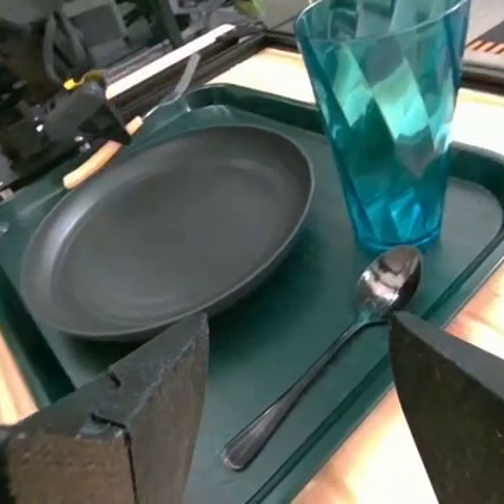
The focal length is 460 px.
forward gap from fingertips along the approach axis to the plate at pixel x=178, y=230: 0.29 metres
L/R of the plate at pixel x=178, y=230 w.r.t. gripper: left
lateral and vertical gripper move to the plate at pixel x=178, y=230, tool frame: 0.08 metres left, then 0.07 metres down
